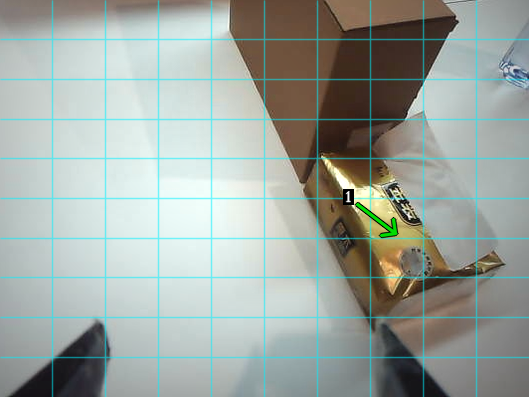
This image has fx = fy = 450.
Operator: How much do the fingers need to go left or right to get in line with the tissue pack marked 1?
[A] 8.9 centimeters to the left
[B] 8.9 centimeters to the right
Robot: [B]
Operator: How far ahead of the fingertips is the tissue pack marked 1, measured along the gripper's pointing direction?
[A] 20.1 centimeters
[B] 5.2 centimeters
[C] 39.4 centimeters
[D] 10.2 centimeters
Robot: [A]
